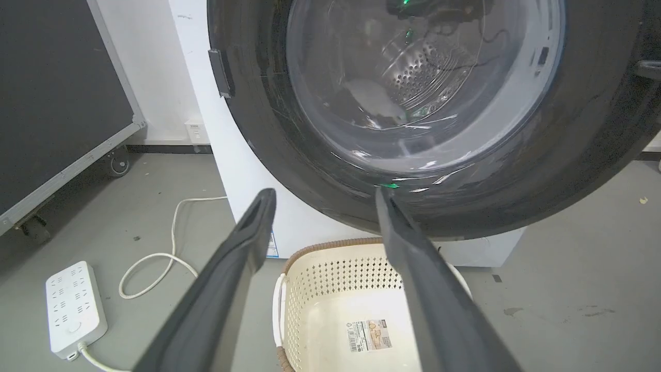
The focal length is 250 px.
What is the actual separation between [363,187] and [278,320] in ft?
0.78

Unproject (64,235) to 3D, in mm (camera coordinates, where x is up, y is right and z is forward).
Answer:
(-174, -828, 748)

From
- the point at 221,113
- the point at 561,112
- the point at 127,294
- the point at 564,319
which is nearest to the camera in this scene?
the point at 561,112

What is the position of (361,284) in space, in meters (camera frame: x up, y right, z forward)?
(-0.232, 0.071, 0.556)

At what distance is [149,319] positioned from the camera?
0.54m

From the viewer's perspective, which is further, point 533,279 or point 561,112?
point 533,279

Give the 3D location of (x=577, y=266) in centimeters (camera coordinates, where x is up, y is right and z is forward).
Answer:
(-21.6, 61.8, 59.7)

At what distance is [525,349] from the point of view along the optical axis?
0.46m

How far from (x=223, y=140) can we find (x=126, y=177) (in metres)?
0.85

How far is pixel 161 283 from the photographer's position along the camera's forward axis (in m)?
0.60

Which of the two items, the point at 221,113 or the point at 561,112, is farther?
the point at 221,113

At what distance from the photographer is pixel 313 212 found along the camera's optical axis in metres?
0.51

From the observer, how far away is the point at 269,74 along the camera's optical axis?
348 mm

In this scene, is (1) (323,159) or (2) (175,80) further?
(2) (175,80)

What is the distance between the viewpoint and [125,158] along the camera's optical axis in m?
1.01

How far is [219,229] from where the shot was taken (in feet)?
2.44

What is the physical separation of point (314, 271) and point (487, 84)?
44.7cm

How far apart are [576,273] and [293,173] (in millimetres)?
721

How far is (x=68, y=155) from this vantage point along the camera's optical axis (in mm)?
737

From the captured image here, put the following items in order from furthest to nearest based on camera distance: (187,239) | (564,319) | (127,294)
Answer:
(187,239) → (127,294) → (564,319)

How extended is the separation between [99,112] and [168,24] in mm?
388

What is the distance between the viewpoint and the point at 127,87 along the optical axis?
0.94 m

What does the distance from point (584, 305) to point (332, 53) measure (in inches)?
29.08
